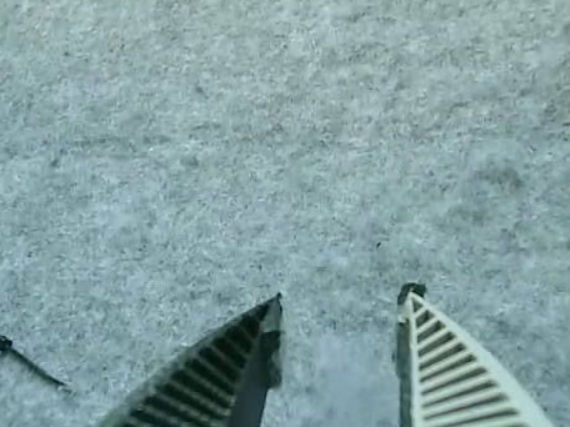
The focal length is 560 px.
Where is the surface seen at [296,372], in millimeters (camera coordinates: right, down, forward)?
(4, 53, 186)

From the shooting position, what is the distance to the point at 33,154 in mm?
245

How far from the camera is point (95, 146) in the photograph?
239 mm

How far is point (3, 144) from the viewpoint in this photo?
25.1 cm

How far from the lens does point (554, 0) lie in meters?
0.214

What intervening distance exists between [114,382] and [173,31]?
0.149 m

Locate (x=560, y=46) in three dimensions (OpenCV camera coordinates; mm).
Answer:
(101, -61, 206)

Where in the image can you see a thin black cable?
(4, 343)

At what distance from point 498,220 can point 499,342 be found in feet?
0.134

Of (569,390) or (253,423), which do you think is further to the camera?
(569,390)

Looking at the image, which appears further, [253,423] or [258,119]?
[258,119]

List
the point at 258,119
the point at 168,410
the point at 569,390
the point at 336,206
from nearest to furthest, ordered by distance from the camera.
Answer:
the point at 168,410 → the point at 569,390 → the point at 336,206 → the point at 258,119

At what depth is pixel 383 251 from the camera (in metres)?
0.194

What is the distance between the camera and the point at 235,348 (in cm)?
11.4

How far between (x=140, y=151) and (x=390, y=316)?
0.121 m

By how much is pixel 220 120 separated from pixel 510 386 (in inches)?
6.43

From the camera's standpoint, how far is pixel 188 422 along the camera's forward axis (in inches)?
3.62

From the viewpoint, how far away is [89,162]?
0.237 meters
